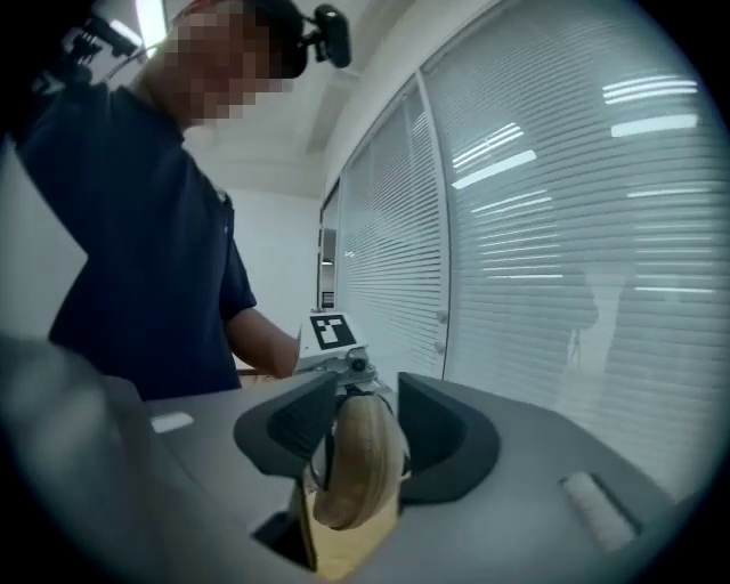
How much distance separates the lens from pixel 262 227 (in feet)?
6.872

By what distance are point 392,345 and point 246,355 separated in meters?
0.611

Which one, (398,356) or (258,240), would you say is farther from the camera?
(258,240)

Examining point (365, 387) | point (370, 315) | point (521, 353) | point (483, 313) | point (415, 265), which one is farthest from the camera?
point (370, 315)

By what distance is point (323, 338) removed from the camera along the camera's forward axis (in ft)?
0.656

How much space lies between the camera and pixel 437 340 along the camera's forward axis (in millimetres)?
555

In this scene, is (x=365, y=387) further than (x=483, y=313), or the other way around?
(x=483, y=313)

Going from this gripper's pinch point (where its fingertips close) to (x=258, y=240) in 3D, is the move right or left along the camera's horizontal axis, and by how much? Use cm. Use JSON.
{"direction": "left", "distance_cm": 147.4}

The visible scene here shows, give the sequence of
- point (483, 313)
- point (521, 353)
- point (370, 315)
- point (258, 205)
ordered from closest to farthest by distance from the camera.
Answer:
point (521, 353) → point (483, 313) → point (370, 315) → point (258, 205)

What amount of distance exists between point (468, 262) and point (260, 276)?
242.9 centimetres

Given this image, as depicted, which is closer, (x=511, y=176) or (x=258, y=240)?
(x=511, y=176)

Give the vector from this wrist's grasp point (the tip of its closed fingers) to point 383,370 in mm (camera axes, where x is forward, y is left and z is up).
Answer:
(723, -97, -369)

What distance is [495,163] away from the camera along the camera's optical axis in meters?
0.347

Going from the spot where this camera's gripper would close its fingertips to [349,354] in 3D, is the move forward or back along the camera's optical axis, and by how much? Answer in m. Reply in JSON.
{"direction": "forward", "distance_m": 0.091}

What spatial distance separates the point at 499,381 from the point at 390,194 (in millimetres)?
873

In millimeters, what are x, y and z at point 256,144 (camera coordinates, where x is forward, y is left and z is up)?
(1847, 1645, 2149)

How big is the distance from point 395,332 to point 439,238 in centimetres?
44.6

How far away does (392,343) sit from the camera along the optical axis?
776 millimetres

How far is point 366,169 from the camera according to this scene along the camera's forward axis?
3.357 feet

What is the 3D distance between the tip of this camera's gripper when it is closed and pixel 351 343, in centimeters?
10.4

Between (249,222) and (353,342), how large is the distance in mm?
2600

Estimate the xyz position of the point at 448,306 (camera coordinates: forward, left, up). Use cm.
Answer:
(51.9, -26.5, -5.9)

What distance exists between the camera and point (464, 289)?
47.2 cm

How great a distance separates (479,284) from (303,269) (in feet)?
7.444

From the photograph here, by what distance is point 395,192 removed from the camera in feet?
2.503

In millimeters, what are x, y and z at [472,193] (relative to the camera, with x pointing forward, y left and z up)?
(427, -318, 283)

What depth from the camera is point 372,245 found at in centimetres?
95.5
